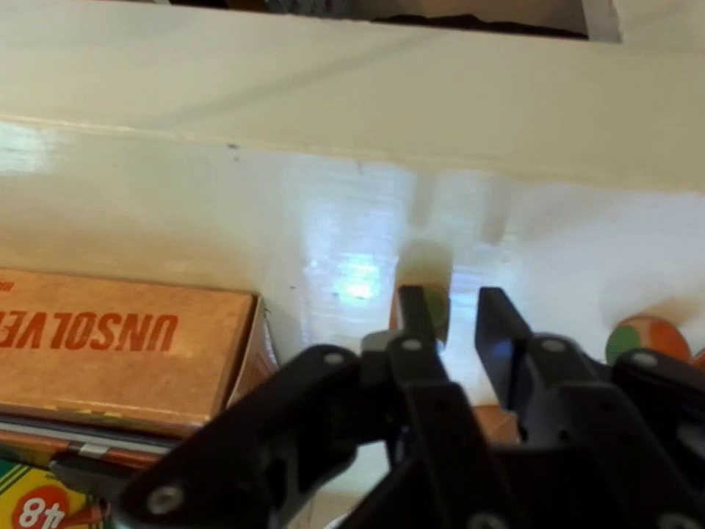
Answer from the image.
Tell me the distance between the camera and the point at column 163, row 216. In mm, please. No need to be exact.

175 mm.

Work out how far the point at column 222, row 419 is from the camera's viewpoint. In mm, please. No need to be exact.

99 mm.

Depth check: which is nearer the camera, the point at column 704, row 194 or the point at column 90, row 168?

The point at column 704, row 194.

Work out how far the point at column 692, row 48 is from the camera's viewpoint. In mm, please. No need to be exact.

219 mm.

Could you estimate how far the point at column 252, row 259 is from the camera? In mm, please. No need to be exact.

188 mm.

